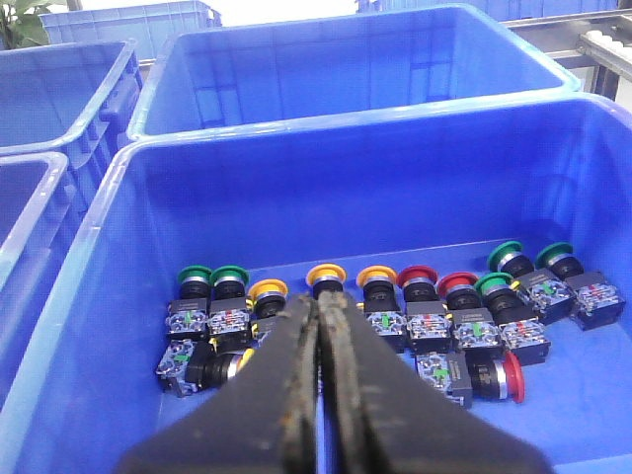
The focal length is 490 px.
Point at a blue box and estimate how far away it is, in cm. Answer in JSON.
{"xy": [356, 63], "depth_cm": 69.1}
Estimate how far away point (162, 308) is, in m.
0.425
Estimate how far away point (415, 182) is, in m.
0.458
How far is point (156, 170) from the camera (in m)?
0.419
